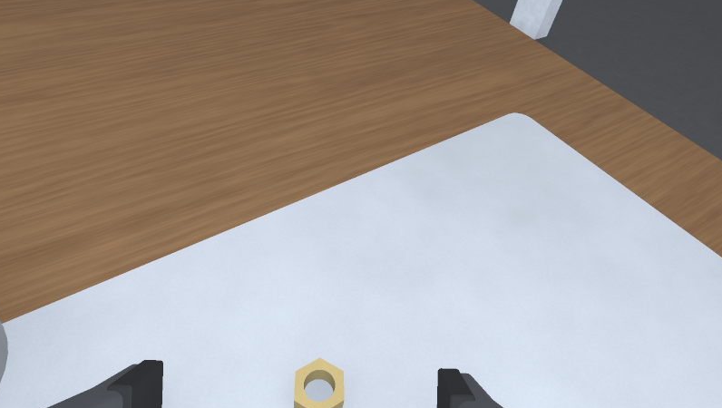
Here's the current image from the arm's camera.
Looking at the nut seen at (x=322, y=374) and pixel (x=615, y=63), the camera sits closer to the nut seen at (x=322, y=374).
The depth of pixel (x=575, y=278) is 0.197 m.
Pixel (x=465, y=300) is at a depth of 0.183 m.
Between pixel (x=215, y=193) and pixel (x=375, y=16), the object deeper in the scene is pixel (x=375, y=16).
The camera sees pixel (x=421, y=339) at a depth of 0.170 m.
Pixel (x=170, y=101) sits 0.249 m from the camera.
